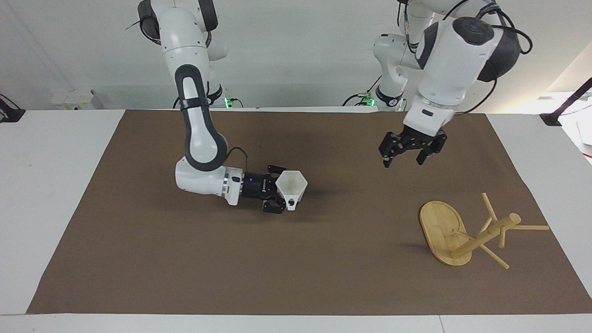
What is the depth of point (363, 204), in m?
0.988
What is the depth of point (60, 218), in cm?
93.0
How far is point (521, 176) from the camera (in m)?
1.070
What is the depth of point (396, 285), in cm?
82.9
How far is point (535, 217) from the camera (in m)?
0.973
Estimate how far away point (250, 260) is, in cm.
86.4
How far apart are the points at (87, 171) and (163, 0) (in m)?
0.682
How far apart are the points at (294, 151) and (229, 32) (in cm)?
91.2
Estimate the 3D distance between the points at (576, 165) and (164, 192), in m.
1.565
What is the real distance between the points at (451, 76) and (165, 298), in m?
0.883
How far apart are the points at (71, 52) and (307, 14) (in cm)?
137.0
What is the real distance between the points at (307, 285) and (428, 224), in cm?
43.8
